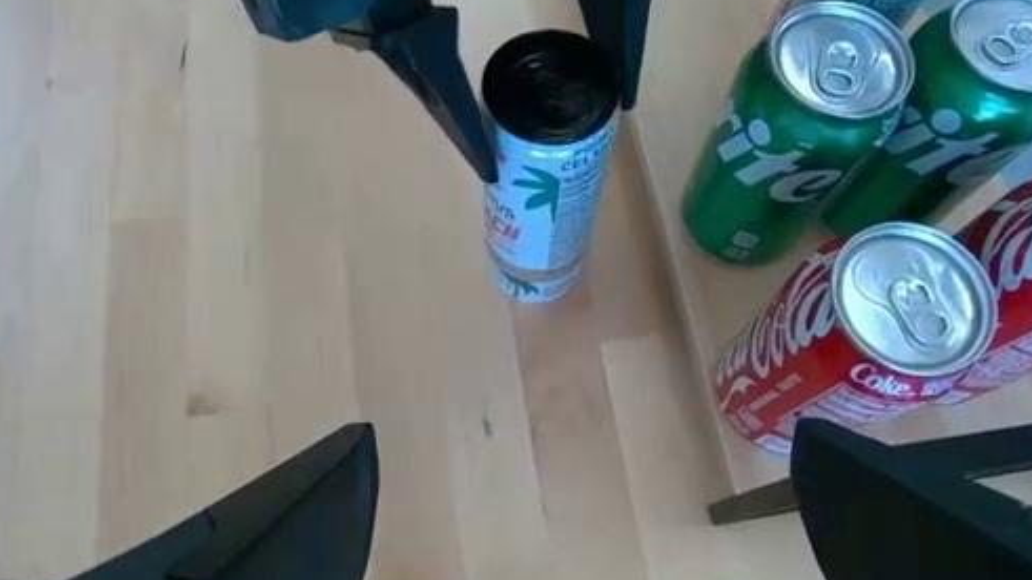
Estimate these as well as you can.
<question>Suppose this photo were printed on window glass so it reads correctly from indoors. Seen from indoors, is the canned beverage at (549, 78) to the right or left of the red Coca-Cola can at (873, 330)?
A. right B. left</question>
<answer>B</answer>
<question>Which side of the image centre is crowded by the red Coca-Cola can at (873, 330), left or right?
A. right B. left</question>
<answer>A</answer>
